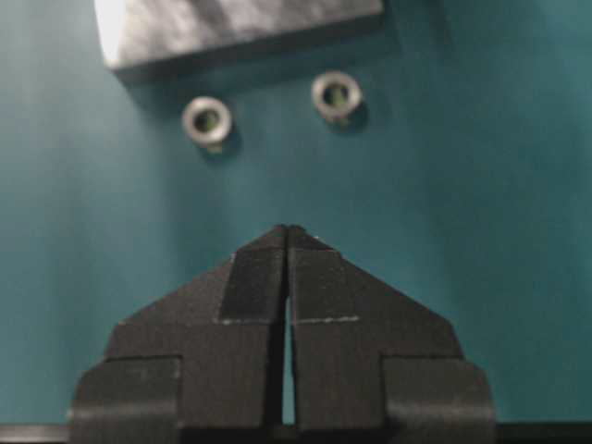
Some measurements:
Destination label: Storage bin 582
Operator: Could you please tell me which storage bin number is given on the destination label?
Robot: The destination label gives storage bin 582.
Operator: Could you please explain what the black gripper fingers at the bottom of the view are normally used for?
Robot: They are normally used for grasping and holding objects.
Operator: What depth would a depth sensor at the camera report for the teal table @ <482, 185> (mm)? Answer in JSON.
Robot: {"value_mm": 315}
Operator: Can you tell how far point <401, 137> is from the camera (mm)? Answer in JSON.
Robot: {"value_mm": 322}
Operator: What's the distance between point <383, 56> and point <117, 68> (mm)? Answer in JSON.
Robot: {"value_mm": 144}
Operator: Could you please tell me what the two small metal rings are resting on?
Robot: The teal surface
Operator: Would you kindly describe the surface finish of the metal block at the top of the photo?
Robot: Shiny with a mottled look
